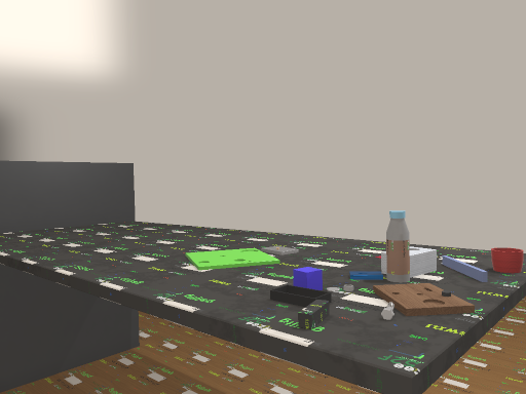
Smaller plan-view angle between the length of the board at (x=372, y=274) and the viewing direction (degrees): 82
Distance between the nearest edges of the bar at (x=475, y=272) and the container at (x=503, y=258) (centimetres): 6.5
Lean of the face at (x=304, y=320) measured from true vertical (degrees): 0
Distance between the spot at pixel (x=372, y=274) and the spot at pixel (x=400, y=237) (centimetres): 9.8
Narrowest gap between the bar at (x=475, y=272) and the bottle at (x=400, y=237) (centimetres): 12.7
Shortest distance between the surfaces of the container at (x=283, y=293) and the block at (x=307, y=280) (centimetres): 2.2
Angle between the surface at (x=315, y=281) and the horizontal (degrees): 90
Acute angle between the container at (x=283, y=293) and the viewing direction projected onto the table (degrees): 49
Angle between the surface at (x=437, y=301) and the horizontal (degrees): 3
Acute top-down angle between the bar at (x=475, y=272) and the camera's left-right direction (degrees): 89
